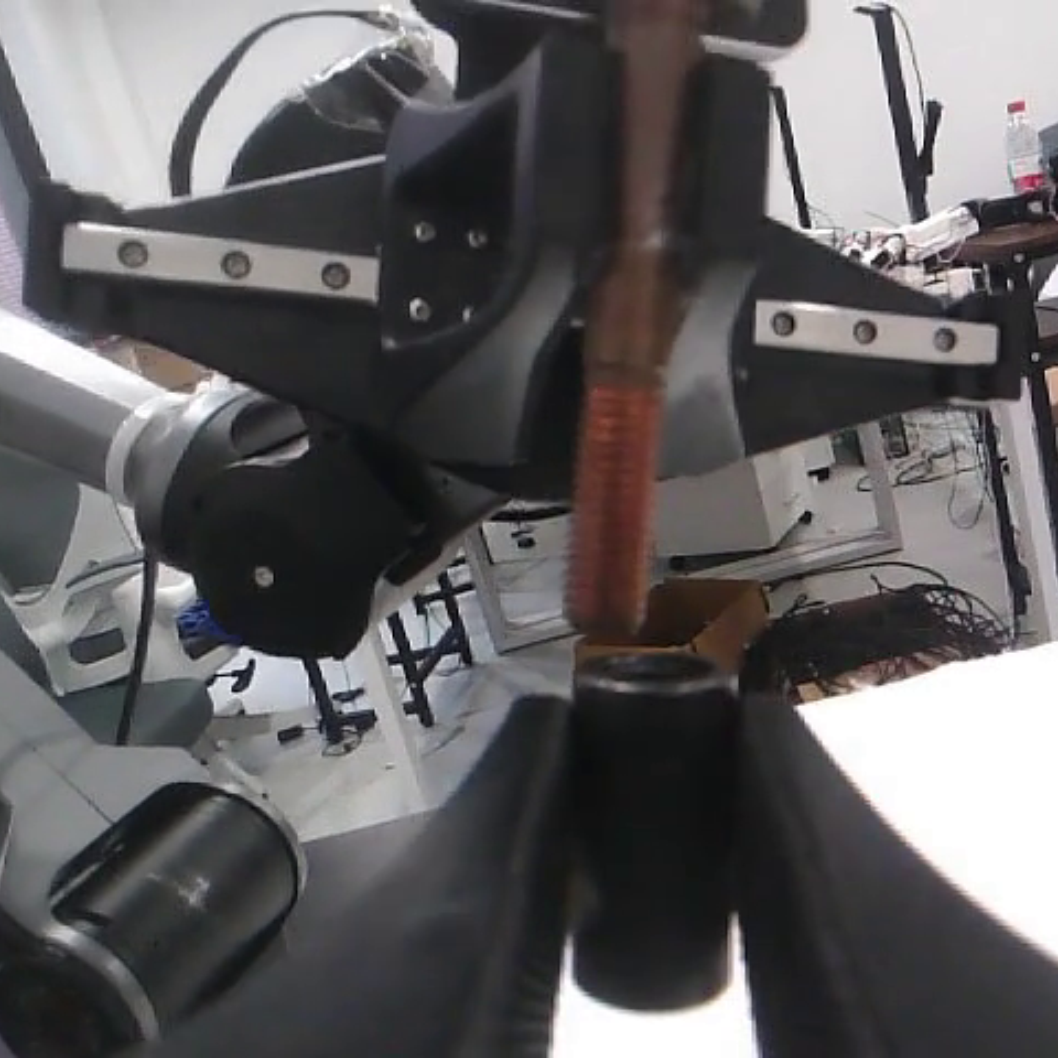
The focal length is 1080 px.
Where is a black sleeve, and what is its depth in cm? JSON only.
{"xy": [651, 827], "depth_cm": 10.4}
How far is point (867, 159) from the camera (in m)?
3.57
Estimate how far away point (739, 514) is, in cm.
316.0
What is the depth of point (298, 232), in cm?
18.0
